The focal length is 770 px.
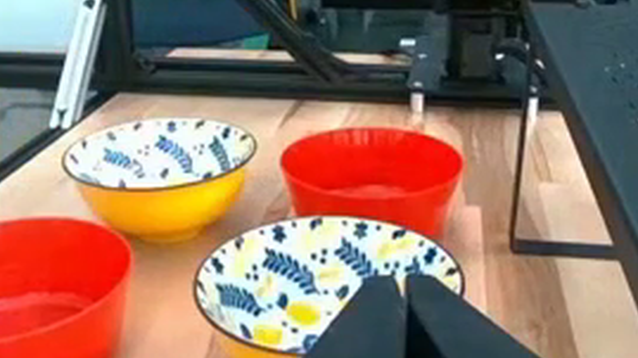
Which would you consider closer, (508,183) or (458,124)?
(508,183)

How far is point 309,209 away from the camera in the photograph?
0.48 metres

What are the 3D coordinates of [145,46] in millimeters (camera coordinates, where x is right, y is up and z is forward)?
(-202, 155, 903)

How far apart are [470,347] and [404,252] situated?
311 mm

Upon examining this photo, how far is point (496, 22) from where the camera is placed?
28.67 inches

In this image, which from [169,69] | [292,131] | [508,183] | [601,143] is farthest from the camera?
[169,69]

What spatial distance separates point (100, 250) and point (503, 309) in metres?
0.22

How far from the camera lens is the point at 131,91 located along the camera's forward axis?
0.82 metres

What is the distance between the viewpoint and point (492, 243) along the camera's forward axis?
499 mm

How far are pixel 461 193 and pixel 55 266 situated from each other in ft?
0.95

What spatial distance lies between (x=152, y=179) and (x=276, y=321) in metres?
0.20

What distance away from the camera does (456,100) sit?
75.2 centimetres

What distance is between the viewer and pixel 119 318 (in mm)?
381

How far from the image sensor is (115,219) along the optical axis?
0.48 metres

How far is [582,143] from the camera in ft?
0.80

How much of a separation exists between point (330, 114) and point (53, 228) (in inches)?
14.14

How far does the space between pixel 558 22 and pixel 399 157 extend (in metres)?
0.19

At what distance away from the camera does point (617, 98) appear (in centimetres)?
27.4

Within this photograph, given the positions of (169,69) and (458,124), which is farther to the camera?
(169,69)

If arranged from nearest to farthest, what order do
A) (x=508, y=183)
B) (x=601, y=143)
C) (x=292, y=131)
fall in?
1. (x=601, y=143)
2. (x=508, y=183)
3. (x=292, y=131)

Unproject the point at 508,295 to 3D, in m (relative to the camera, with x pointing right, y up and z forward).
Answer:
(0.109, -0.067, 0.442)

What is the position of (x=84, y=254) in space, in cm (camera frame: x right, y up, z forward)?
(-12.8, -4.2, 42.3)
